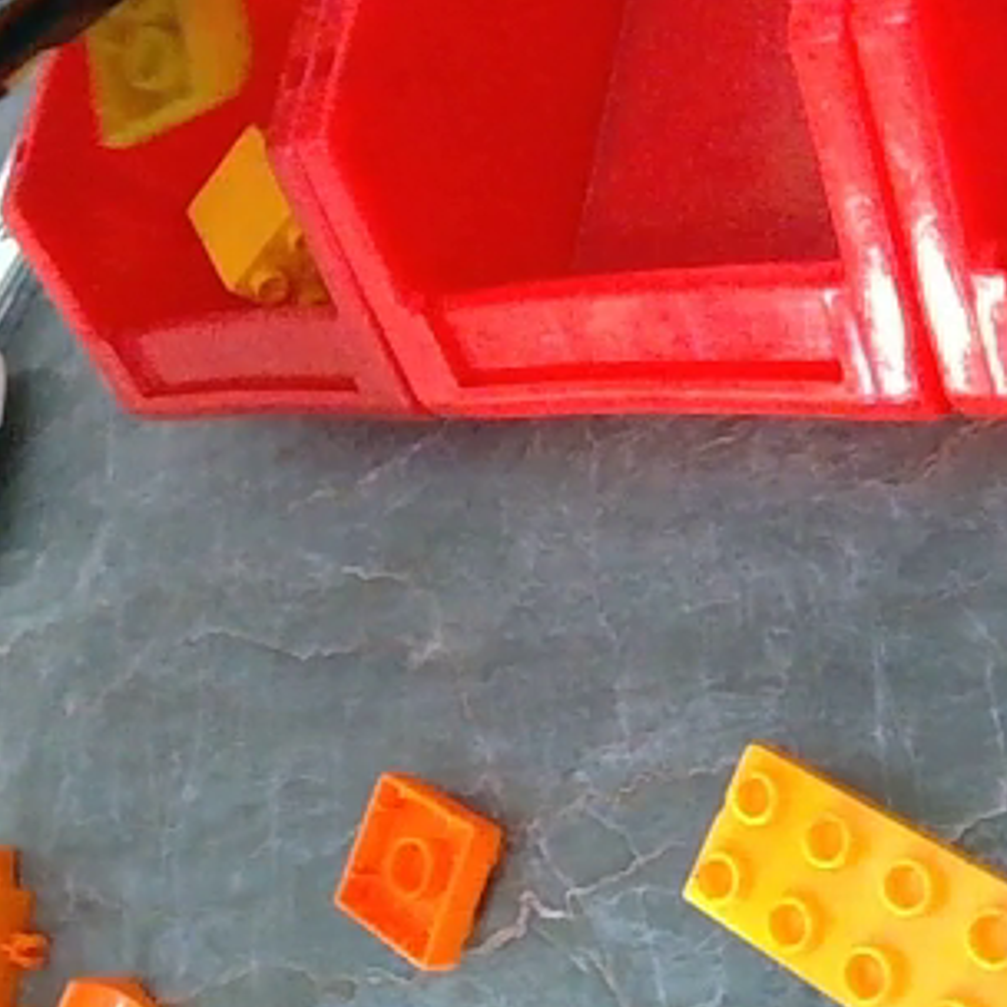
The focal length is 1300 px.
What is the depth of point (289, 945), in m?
0.314
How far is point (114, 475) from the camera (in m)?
0.414
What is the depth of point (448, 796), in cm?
29.3
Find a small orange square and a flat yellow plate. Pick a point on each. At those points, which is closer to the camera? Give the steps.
Small orange square: at (415, 869), depth: about 28.5 cm
Flat yellow plate: at (872, 919), depth: about 21.7 cm
Depths: 21.7 < 28.5
Answer: flat yellow plate
